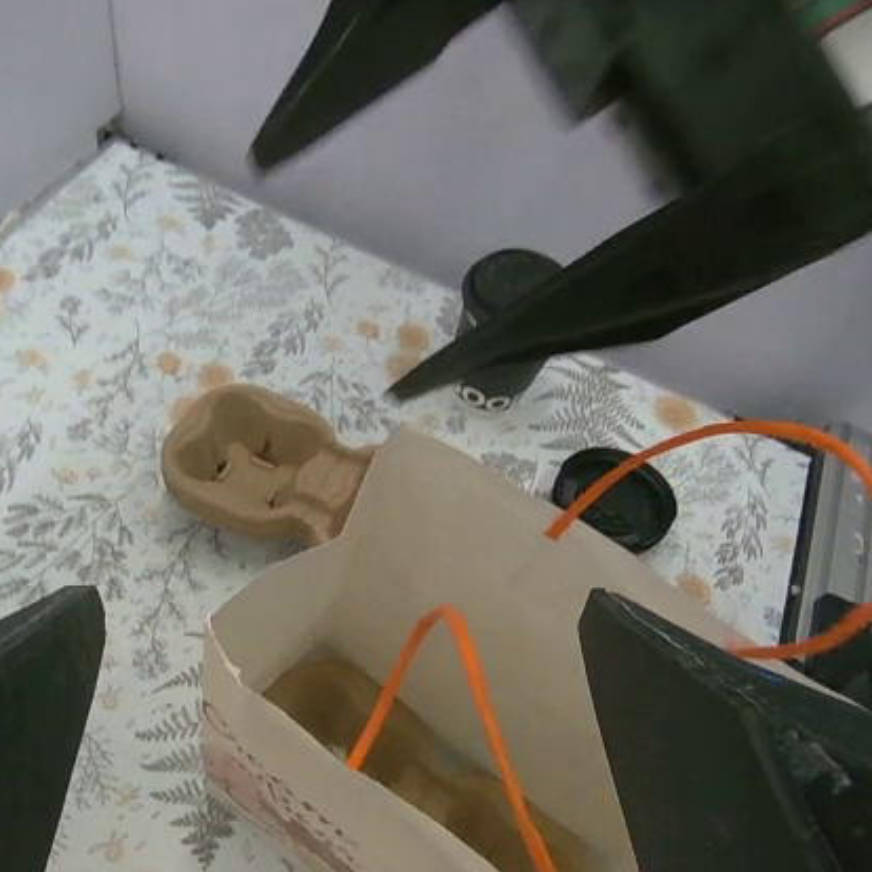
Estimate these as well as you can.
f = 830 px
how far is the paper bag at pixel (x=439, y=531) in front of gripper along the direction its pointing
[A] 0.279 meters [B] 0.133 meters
[B]
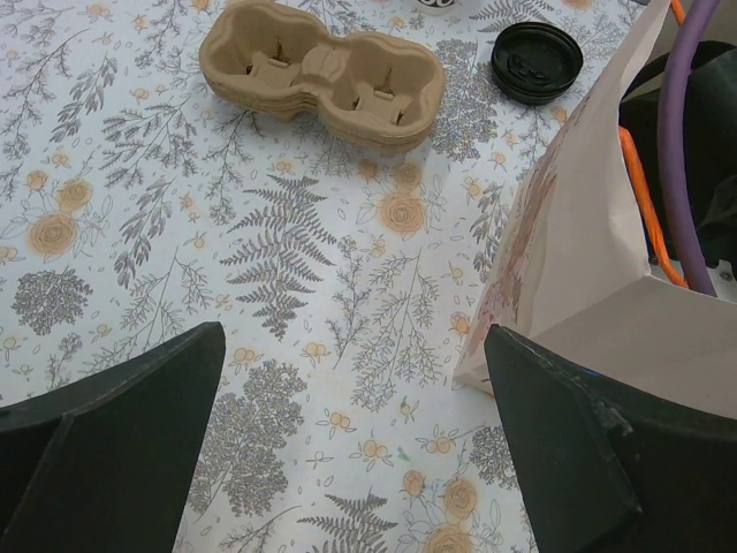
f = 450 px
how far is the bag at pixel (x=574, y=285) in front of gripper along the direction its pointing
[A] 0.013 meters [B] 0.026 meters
[B]
